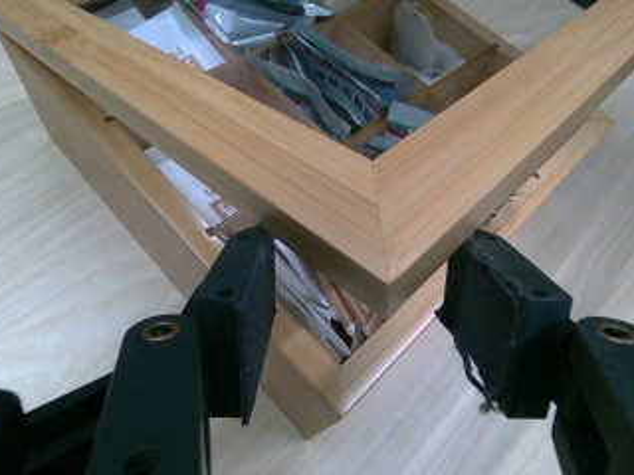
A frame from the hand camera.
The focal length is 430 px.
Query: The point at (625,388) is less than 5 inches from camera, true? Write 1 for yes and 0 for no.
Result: 1
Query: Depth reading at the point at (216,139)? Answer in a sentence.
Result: I'd estimate 4.0 inches.
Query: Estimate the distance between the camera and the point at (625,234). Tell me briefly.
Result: Somewhere near 11.7 inches.
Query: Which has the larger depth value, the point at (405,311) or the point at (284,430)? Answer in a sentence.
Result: The point at (284,430) sits farther back.
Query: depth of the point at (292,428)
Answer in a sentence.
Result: The camera is 7.9 inches from the point at (292,428).
